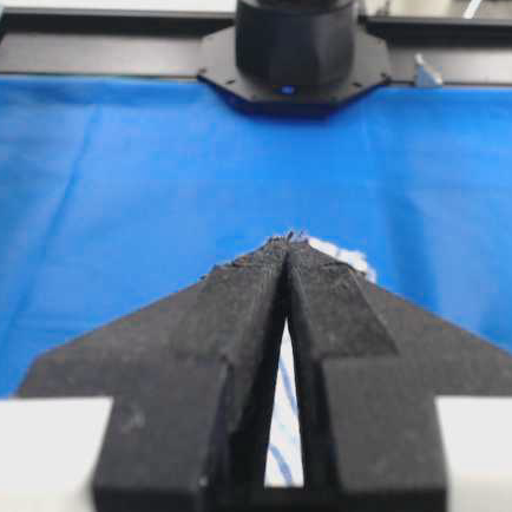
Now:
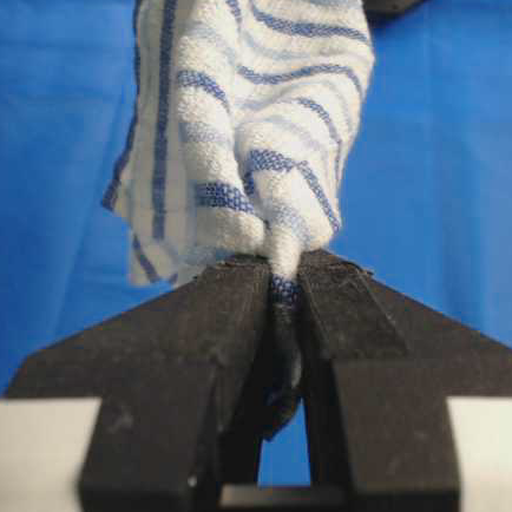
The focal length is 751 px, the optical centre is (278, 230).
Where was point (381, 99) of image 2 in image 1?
[326, 171]
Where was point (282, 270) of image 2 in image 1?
moved
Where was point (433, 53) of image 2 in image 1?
[372, 136]
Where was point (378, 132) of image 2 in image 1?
[324, 195]
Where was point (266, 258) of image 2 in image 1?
moved
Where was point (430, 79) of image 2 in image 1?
[370, 155]
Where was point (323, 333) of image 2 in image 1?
on the gripper
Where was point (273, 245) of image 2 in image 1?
moved
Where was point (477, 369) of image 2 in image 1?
on the gripper
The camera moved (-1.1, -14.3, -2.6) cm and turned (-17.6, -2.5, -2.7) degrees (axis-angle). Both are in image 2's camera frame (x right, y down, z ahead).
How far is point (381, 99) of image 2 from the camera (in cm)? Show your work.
In image 1: (326, 171)
Lens distortion: small
With the camera's turn undone = (326, 171) rotated by (17.6, 2.5, 2.7) degrees = (373, -72)
Disparity in y = -72 - 99 = -171 px
Pixels from centre = -72 - 230 = -302 px
Depth = (focal length · move down - pixels from centre · move ahead) / disparity = (751 · (-14.3) - (-302) · (-2.6)) / (-171) = (-10739.3 - 785.2) / (-171) = -11524.5 / (-171) = 67.4 cm
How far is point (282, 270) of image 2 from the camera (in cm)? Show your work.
In image 1: it moved, so can't triangulate
Depth by eye ≈ 13.4 cm
